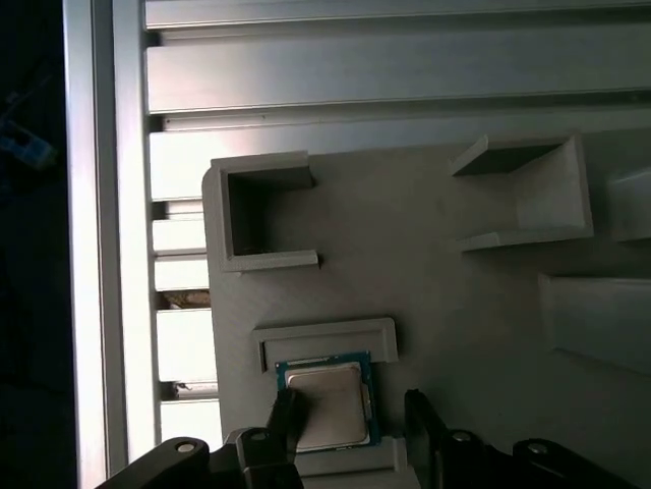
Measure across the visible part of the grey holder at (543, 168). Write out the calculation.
Physical size ≈ 3.5 cm
Edge pixels: (514, 140), (526, 242)
Apparent size = √((526 - 514)² + (242 - 140)²) = 103 px
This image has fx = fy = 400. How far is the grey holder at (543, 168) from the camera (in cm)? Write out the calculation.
Distance = focal length · physical size / apparent size = 400 · 3.5 / 103 = 13.6 cm
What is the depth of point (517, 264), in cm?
17.2
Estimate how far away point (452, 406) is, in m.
0.17
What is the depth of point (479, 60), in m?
0.18
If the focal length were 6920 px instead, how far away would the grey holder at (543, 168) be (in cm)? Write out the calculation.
Distance = focal length · physical size / apparent size = 6920 · 3.5 / 103 = 235.1 cm
